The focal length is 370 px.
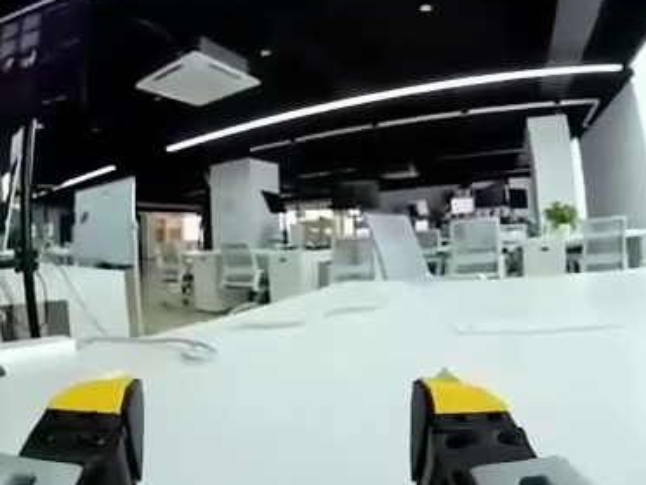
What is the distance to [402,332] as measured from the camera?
1.909 feet

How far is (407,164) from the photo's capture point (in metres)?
5.272

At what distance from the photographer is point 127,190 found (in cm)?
223.3

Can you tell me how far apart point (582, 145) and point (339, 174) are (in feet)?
13.592

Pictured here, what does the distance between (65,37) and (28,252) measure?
0.614m

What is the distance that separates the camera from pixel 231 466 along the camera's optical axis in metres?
0.217

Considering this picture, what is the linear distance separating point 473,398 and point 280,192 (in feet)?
17.275

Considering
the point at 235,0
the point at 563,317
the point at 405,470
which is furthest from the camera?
the point at 235,0

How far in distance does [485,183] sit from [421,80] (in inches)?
85.16

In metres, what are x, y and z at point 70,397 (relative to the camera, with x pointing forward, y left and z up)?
(0.081, 0.071, -0.047)

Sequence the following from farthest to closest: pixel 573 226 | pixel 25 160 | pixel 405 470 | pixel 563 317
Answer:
pixel 573 226 → pixel 25 160 → pixel 563 317 → pixel 405 470

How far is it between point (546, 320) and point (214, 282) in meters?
4.124

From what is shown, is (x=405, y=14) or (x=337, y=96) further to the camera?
(x=337, y=96)

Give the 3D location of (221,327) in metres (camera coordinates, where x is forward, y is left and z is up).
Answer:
(0.640, 0.183, -0.158)

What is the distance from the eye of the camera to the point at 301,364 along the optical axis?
0.450 meters

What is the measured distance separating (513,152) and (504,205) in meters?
0.870

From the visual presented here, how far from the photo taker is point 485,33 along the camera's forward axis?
114.91 inches

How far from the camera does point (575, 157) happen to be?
15.917 ft

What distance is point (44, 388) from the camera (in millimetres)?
290

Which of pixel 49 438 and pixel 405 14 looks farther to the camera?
pixel 405 14

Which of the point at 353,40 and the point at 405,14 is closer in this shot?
the point at 405,14

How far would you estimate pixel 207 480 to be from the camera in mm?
196

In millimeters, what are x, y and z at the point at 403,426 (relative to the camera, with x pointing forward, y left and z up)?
(273, -71, -153)
